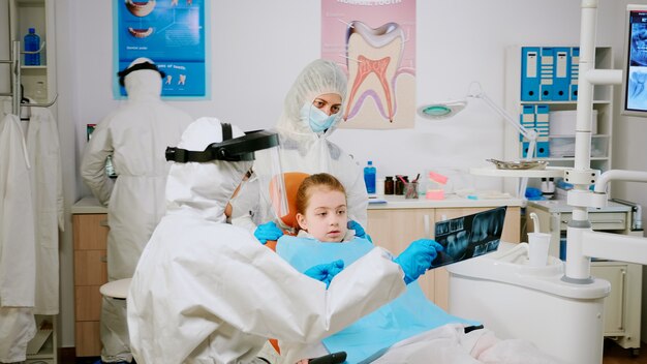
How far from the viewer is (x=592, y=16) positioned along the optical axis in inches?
79.7

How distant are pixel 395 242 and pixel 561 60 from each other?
1.59 meters

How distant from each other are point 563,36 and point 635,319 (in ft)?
6.32

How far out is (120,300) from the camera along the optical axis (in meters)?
3.71

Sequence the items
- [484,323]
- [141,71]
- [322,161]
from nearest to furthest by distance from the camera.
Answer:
1. [484,323]
2. [322,161]
3. [141,71]

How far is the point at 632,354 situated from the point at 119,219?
317 centimetres

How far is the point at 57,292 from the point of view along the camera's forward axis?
3.66 metres

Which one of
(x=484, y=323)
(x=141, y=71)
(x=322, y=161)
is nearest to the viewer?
(x=484, y=323)

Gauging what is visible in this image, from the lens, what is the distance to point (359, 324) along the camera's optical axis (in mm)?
2113

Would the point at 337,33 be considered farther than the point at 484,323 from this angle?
Yes

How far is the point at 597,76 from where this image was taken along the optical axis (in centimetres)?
198

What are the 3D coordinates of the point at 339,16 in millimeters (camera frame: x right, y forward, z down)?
(106, 4426, -1101)

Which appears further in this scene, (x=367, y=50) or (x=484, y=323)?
(x=367, y=50)

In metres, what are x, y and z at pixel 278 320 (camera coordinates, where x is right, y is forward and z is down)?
(-0.10, 1.49, 0.31)

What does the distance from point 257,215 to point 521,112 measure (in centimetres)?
237

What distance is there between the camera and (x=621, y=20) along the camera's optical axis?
14.9ft

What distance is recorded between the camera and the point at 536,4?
457 centimetres

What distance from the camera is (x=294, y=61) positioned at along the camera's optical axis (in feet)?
14.5

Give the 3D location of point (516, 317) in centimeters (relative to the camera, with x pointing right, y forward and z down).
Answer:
(65, 226, 46)

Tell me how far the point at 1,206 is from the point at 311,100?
161cm

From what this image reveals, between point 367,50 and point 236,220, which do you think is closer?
point 236,220

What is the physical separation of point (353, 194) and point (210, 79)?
1.64 meters

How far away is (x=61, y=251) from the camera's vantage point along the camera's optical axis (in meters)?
4.03
